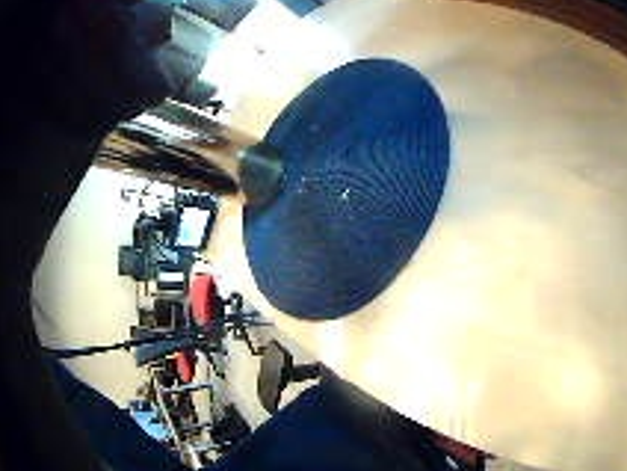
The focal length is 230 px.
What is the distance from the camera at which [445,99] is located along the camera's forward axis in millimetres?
139

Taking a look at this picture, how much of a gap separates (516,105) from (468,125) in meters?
0.04

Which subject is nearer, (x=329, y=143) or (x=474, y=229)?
(x=474, y=229)

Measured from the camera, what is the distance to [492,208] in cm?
11.2

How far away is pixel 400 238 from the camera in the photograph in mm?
161

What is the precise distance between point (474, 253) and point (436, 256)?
0.087 ft

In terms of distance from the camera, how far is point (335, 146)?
0.22 metres

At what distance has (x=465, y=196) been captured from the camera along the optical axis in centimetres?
12.6

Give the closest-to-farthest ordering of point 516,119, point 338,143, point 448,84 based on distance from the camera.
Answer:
point 516,119 < point 448,84 < point 338,143

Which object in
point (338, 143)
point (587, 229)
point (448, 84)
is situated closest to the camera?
point (587, 229)

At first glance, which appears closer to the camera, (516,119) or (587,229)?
(587,229)

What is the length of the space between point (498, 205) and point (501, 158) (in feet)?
0.11

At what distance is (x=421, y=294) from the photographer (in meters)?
0.14

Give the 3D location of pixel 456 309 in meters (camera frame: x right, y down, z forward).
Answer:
(0.089, 0.049, 0.123)

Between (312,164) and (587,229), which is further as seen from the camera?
(312,164)

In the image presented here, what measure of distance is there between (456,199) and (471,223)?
0.77 inches

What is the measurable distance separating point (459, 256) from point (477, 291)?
2.6 cm

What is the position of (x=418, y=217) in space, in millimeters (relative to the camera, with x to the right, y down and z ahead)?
(74, -13, 151)

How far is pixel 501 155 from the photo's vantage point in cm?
10.8

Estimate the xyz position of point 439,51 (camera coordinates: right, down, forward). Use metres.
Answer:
(0.099, -0.165, 0.143)

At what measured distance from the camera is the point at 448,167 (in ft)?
0.45

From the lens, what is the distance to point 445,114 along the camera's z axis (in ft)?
0.45
